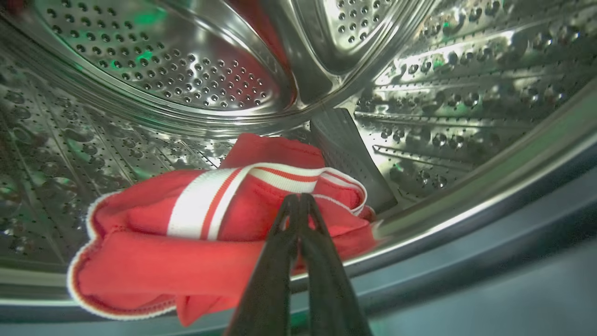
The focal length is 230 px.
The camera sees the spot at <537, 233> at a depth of 9.6 centimeters.
